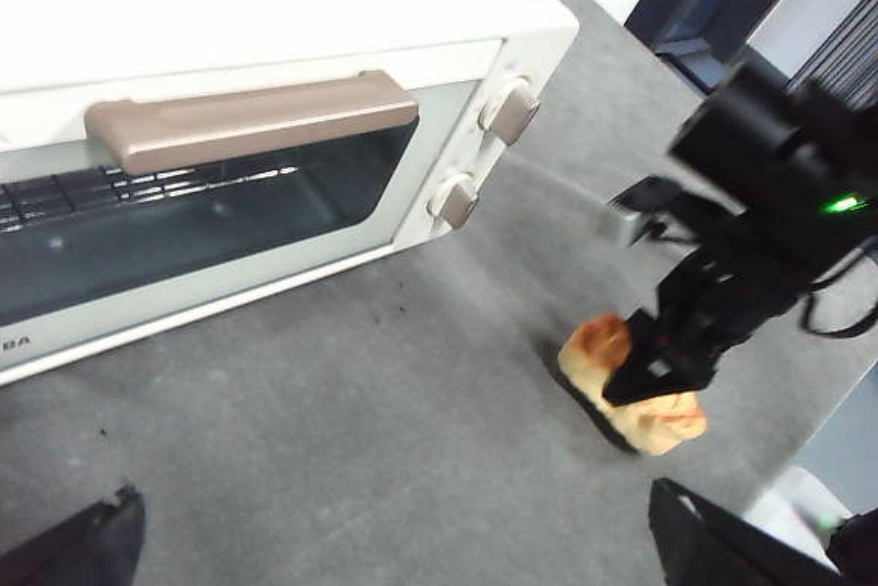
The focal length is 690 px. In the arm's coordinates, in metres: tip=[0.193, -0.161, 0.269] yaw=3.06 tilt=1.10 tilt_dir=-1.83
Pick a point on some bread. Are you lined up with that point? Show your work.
Bread: at (655, 425)
Spot straight below the gripper: below the picture
Error right in the picture ≈ 0.259 m
Error up in the picture ≈ 0.206 m
Picture right, in the arm's axes = (cos(yaw), sin(yaw)) = (cos(3.06), sin(3.06)) = (-0.997, 0.082)
Picture up, in the arm's axes = (-sin(yaw), cos(yaw)) = (-0.082, -0.997)
Move = error right × picture right + error up × picture up = 0.259 × (-0.997, 0.082) + 0.206 × (-0.082, -0.997) = (-0.275, -0.184) m
New position = tip + move = (0.193, -0.161) + (-0.275, -0.184) = (-0.082, -0.345) m
Distance to move = √((-0.275)² + (-0.184)²) = 0.331 m
Lined up (within 0.02 m)? 0.331 ≥ 0.02, so no
